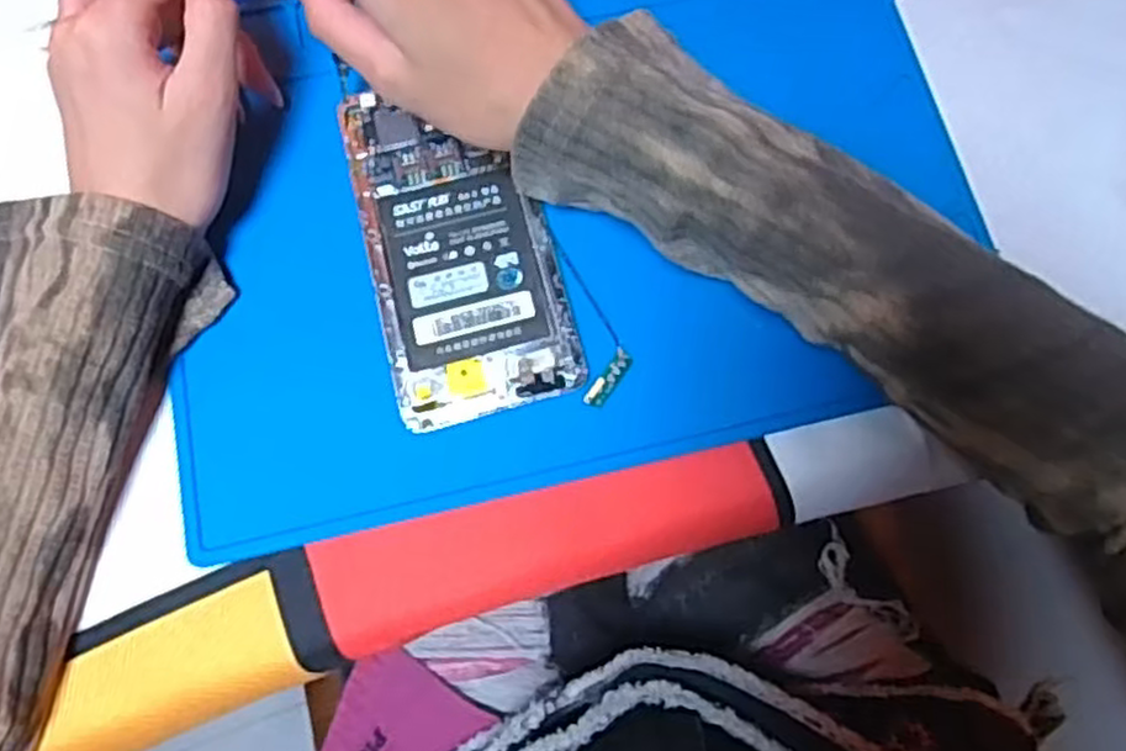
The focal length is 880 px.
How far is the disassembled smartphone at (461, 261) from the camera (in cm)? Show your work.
Opposite edges: (364, 91), (442, 429)
True span across the line of sight: about 13.6 cm
Apparent span = sqrt((442 - 364)^2 + (429 - 91)^2) = 347 px
Distance from the camera = focal length * true span / apparent span = 880 * 13.6 / 347 = 34.5 cm
